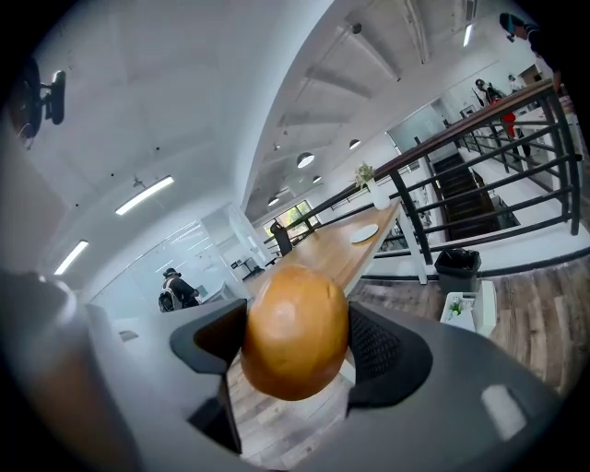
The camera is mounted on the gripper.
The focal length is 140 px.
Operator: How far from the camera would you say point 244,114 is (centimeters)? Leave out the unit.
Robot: 155.0
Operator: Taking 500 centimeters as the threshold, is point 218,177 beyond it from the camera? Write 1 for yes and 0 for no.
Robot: 0
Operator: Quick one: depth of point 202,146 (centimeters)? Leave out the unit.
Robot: 246.8
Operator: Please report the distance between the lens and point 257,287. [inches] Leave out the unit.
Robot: 39.1
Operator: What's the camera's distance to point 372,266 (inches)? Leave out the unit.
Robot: 56.9
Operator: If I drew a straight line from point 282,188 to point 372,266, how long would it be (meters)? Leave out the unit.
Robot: 6.212
